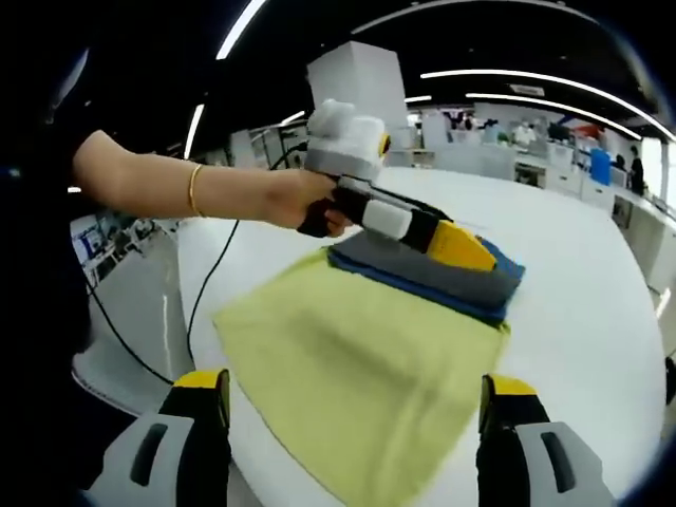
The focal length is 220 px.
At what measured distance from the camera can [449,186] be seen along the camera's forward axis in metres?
0.724

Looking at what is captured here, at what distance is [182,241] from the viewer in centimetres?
78.4

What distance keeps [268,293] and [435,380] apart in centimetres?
27.9

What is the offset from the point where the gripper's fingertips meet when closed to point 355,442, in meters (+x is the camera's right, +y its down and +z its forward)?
(-0.007, 0.087, 0.021)

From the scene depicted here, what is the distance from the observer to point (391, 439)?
0.145 m

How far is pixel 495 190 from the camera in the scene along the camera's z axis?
648 millimetres

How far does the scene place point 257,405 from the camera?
188 mm

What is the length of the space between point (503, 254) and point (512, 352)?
0.679ft

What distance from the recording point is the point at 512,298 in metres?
0.245

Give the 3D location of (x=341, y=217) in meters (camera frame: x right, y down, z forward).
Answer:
(-0.009, -0.053, 0.212)

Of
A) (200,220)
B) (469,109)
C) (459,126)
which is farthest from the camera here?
(469,109)

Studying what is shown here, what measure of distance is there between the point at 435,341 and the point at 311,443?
0.162m

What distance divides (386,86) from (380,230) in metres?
3.529

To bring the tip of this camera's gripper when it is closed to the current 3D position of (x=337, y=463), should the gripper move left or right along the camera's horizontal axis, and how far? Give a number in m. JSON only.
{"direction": "left", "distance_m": 0.022}

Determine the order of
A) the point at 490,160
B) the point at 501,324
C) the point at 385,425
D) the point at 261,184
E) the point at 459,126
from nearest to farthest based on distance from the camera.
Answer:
1. the point at 385,425
2. the point at 261,184
3. the point at 501,324
4. the point at 490,160
5. the point at 459,126

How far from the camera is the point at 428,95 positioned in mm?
4547

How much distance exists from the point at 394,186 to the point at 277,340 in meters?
0.726

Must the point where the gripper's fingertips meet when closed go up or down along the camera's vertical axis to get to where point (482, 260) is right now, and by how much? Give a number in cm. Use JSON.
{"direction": "up", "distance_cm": 6.6}

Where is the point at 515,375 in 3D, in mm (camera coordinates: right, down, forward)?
(164, 103, 160)

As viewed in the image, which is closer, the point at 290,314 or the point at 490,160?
the point at 290,314

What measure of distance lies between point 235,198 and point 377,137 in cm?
14.2

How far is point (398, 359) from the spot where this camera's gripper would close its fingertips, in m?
0.100

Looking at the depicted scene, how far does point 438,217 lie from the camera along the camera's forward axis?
0.597ft

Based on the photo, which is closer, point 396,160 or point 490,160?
point 490,160

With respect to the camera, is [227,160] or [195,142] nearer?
[195,142]

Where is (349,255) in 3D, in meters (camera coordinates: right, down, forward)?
(-0.003, -0.029, 0.386)

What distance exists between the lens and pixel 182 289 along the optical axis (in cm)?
42.1
